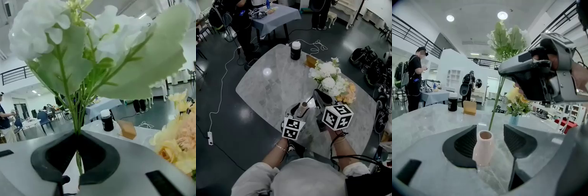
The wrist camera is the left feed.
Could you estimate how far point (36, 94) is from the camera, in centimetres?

359.1

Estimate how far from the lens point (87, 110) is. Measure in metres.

1.432

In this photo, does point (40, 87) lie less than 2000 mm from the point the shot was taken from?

no

